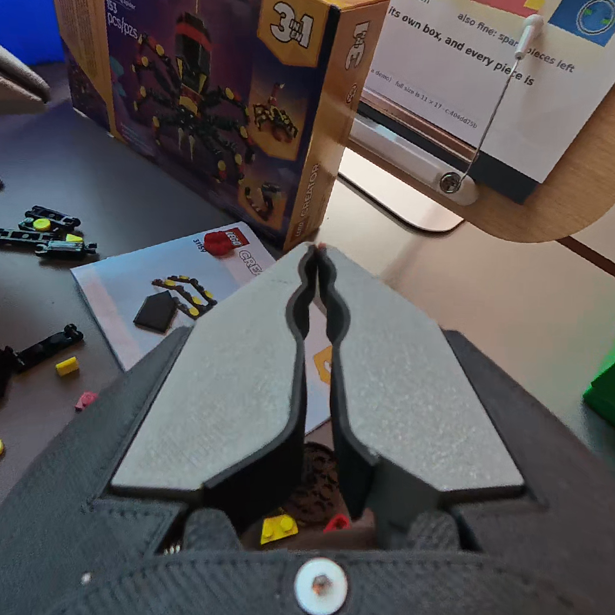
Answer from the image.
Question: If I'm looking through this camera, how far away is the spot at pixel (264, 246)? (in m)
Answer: Approximately 0.277 m

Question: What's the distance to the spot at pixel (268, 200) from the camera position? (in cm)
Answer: Approximately 25.4 cm

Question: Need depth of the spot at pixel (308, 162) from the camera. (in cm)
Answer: Approximately 22.6 cm

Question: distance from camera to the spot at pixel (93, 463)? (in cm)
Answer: Approximately 6.9 cm

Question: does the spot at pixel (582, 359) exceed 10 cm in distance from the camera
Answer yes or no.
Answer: Yes

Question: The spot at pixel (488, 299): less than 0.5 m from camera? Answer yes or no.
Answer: Yes

